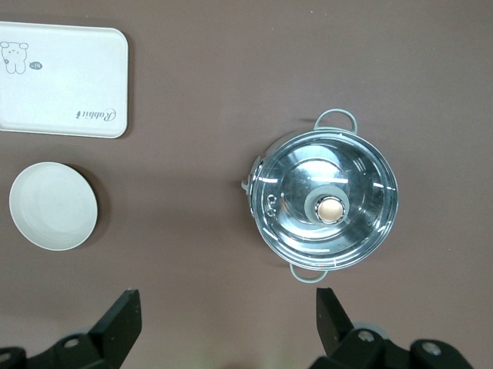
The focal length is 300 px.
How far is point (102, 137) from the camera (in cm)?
63.6
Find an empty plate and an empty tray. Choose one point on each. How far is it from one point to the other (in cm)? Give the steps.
Empty plate: at (55, 205), depth ≈ 66.6 cm
Empty tray: at (62, 81), depth ≈ 62.4 cm
Gap across the image ≈ 27.0 cm
Depth gap = 66.6 - 62.4 = 4.2 cm
Total distance = sqrt(gap across the image^2 + depth gap^2) = sqrt(27.0^2 + 4.2^2) = 27.3 cm
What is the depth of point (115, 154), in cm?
64.2
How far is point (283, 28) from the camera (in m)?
0.58
